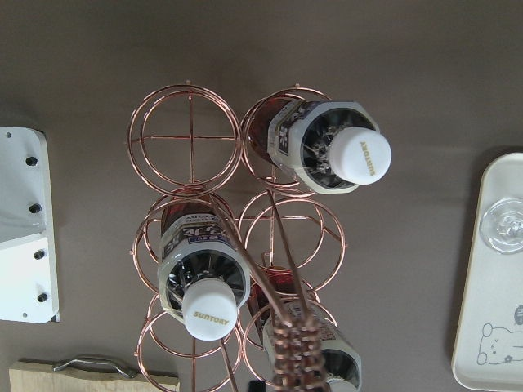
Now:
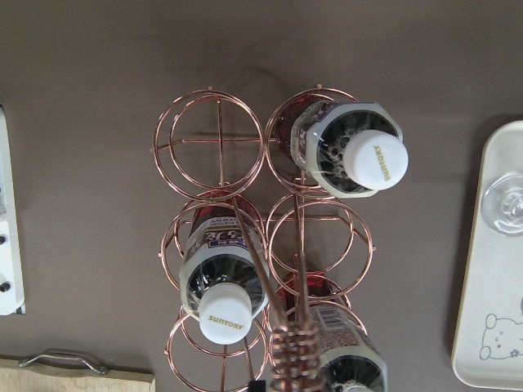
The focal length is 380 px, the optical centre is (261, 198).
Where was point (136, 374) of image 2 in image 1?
[161, 377]
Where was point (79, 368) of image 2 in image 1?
[109, 372]
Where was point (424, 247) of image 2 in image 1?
[428, 263]
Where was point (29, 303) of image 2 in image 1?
[63, 311]
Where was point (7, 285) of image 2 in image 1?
[45, 295]
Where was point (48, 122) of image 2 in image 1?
[86, 147]
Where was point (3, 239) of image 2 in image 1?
[42, 254]
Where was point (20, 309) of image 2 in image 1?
[54, 317]
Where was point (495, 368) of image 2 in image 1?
[491, 372]
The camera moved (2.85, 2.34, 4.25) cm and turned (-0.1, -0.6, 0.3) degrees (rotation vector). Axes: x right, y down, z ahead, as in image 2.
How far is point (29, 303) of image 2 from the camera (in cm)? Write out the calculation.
Same point in image 1: (63, 311)
Lens distortion: small
Without the rotation = (63, 311) rotated by (0.1, 0.6, -0.3) degrees = (69, 311)
Parallax in x = 69 - 29 = 40 px
Pixels from centre = 69 - 261 = -192 px
Depth = (focal length * move right - pixels from centre * move ahead) / parallax = (380 * 2.85 - (-192) * 4.25) / 40 = (1083 - (-816)) / 40 = 1899 / 40 = 47.5 cm
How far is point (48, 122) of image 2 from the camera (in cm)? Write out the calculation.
Same point in image 1: (86, 147)
Lens distortion: small
Without the rotation = (86, 147) rotated by (0.1, 0.6, -0.3) degrees = (90, 147)
Parallax in x = 90 - 48 = 42 px
Pixels from centre = 90 - 261 = -171 px
Depth = (focal length * move right - pixels from centre * move ahead) / parallax = (380 * 2.85 - (-171) * 4.25) / 42 = (1083 - (-726.75)) / 42 = 1809.75 / 42 = 43.1 cm
